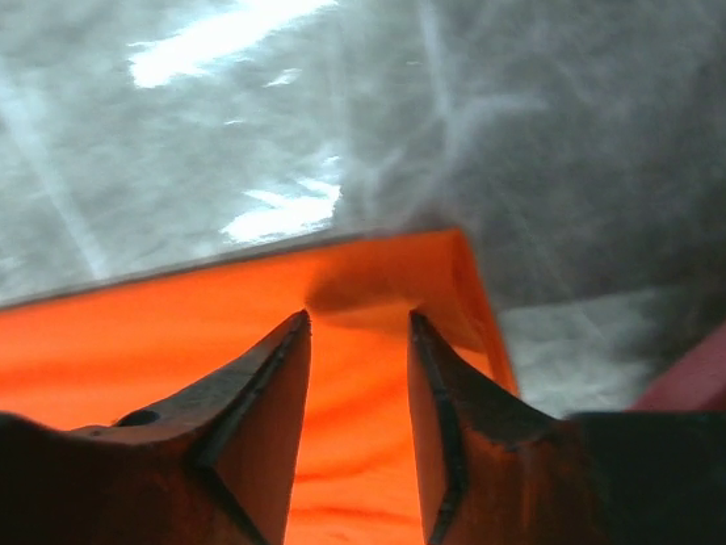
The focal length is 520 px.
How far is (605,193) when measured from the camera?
117 mm

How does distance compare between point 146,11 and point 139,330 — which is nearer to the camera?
point 146,11

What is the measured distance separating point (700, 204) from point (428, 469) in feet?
0.28

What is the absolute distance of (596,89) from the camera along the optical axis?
10.4 cm

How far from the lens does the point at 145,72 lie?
4.88 inches

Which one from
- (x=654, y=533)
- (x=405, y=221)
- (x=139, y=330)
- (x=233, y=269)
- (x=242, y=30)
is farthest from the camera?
(x=139, y=330)

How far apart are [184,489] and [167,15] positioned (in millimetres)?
100

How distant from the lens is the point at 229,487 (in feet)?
0.26

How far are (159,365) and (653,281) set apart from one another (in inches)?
6.48

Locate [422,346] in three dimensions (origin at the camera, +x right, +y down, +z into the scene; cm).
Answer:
(1.4, 1.7, 12.0)

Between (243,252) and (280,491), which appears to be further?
(243,252)

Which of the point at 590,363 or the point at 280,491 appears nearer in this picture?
the point at 280,491

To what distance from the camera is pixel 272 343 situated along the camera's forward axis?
0.12m

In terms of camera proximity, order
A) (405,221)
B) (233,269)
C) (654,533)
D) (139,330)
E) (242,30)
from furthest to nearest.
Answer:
(139,330) → (233,269) → (405,221) → (242,30) → (654,533)

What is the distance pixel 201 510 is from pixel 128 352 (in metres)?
0.14

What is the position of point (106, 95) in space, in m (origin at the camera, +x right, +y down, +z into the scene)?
(-0.065, -0.045, 0.130)

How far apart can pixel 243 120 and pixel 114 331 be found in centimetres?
10.3

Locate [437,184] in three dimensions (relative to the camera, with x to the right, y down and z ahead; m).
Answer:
(0.018, -0.021, 0.125)

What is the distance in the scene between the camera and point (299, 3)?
10.6 cm

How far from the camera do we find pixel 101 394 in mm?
209

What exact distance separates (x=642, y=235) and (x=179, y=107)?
0.384ft

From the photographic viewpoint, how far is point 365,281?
14.6 cm

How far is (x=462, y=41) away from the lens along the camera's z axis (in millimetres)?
104
